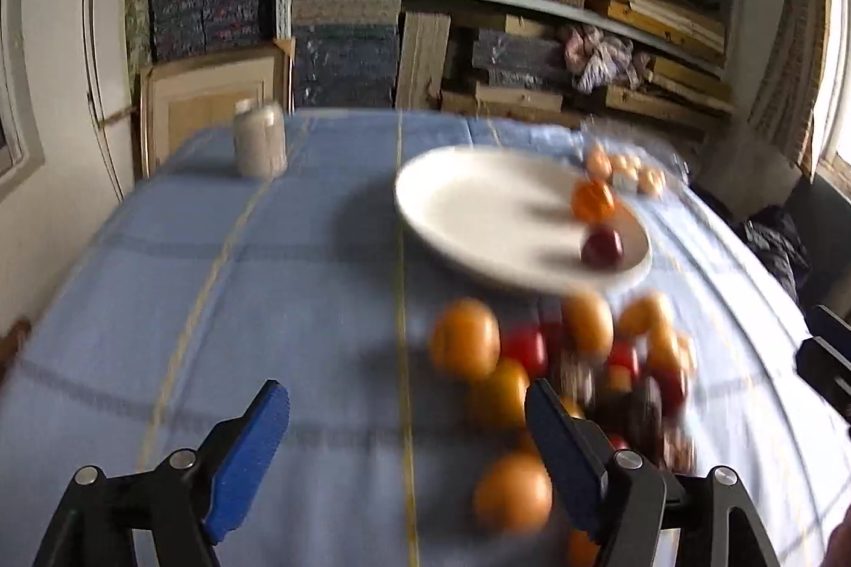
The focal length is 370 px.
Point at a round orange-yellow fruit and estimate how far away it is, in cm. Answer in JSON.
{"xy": [464, 343], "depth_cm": 20.9}
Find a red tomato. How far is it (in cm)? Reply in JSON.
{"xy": [525, 345], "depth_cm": 21.6}
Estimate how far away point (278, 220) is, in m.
0.35
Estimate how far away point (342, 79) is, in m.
1.22
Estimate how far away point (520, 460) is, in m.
0.17
